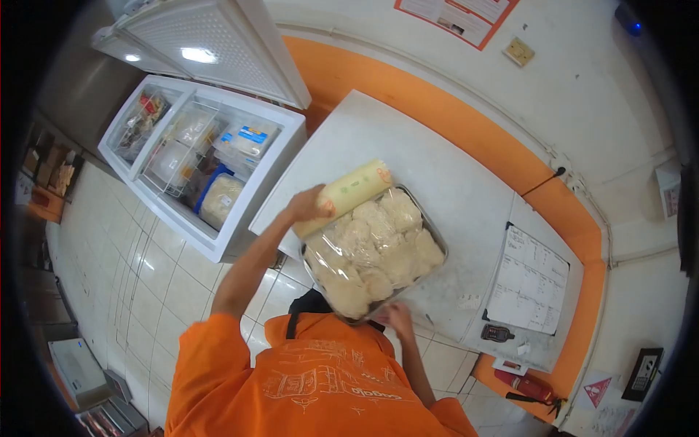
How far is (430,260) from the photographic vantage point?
24.98 inches

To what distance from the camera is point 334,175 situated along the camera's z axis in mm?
729

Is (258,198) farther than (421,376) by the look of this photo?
Yes

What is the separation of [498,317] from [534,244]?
1.255ft

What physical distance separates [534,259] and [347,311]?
0.846 m

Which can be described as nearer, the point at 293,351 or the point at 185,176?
the point at 293,351

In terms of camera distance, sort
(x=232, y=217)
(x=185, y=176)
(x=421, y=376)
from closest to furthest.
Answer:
(x=421, y=376), (x=232, y=217), (x=185, y=176)

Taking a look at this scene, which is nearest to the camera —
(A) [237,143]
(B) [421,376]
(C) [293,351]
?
(C) [293,351]

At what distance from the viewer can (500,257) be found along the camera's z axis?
2.365 feet

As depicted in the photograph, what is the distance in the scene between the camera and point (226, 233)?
69.2 cm

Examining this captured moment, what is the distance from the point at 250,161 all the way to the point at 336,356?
0.872m

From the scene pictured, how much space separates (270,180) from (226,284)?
0.512 meters

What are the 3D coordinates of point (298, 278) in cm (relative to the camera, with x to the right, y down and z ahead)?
(-37.6, 39.4, 142.9)

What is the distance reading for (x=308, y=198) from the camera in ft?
1.865

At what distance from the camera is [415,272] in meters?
0.614

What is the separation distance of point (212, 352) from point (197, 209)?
1.076 m

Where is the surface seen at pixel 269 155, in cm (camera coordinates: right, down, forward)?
(-32.4, -24.4, 78.3)

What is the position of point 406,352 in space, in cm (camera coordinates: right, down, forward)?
(12.9, 32.5, 46.6)

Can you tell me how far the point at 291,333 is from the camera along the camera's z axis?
47.9cm

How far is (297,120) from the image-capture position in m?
0.804

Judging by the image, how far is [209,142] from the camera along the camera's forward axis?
92.4 centimetres

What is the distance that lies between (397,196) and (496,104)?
1.719 feet

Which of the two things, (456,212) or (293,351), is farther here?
(456,212)
